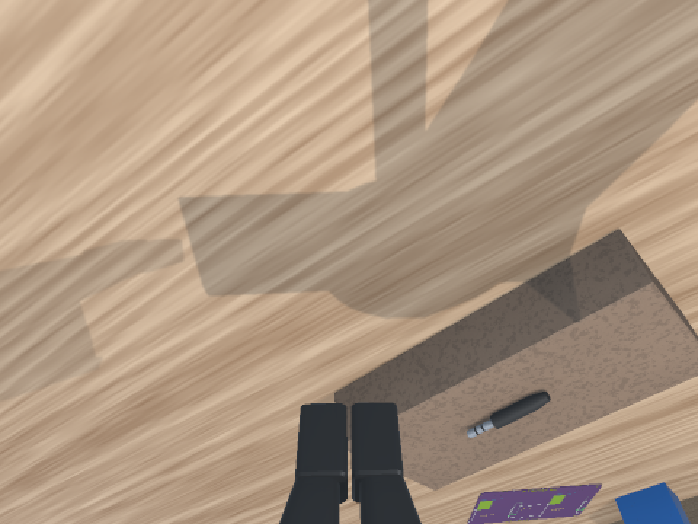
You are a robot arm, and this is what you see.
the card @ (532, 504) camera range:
39.6 cm
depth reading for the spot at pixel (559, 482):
37.6 cm
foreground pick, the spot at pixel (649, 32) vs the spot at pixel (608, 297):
The spot at pixel (649, 32)
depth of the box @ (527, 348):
21.4 cm
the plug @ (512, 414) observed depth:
23.6 cm
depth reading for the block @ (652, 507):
38.6 cm
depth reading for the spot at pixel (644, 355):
22.3 cm
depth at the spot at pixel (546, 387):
23.4 cm
